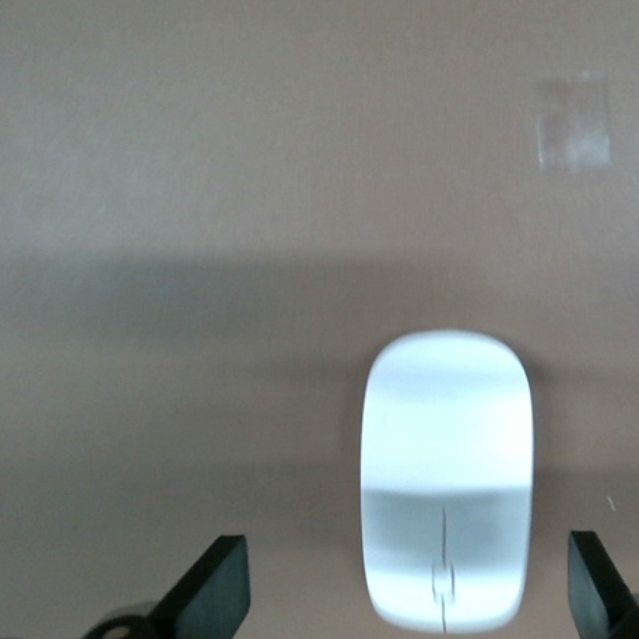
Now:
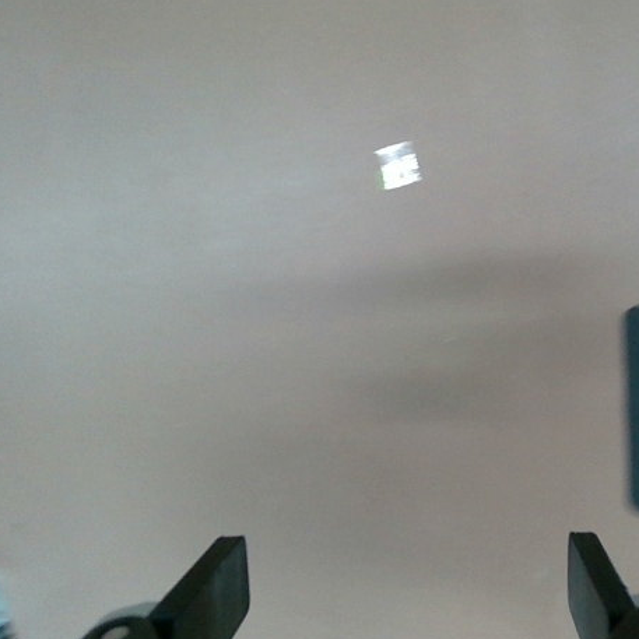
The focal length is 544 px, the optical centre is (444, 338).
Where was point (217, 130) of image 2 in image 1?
out of view
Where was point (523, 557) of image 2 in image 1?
out of view
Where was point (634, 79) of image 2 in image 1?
out of view
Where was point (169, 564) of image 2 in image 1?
out of view
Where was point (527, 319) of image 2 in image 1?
out of view
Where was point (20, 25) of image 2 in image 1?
out of view
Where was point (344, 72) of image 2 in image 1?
out of view
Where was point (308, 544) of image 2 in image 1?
out of view
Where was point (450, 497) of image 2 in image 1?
out of view
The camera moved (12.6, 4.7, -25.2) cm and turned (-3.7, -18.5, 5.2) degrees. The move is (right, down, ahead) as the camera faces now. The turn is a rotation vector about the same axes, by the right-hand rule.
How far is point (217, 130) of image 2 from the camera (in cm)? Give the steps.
Same point in image 1: out of view, so can't triangulate
Depth by eye ≈ 44.1 cm
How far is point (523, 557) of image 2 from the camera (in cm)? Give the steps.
Same point in image 1: out of view, so can't triangulate
Depth by eye ≈ 45.4 cm
